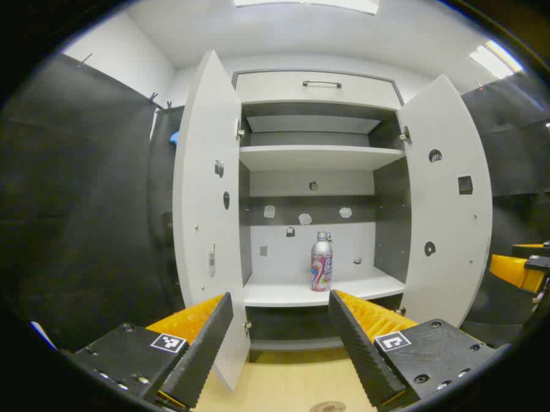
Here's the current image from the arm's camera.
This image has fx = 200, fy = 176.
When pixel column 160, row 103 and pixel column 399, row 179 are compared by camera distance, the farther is pixel column 160, row 103.
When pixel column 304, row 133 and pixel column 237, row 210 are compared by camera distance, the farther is pixel column 304, row 133.
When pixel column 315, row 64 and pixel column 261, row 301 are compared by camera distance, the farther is pixel column 315, row 64.
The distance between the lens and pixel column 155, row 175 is 93.0cm.
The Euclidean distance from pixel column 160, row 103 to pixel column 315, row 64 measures 123.0cm.
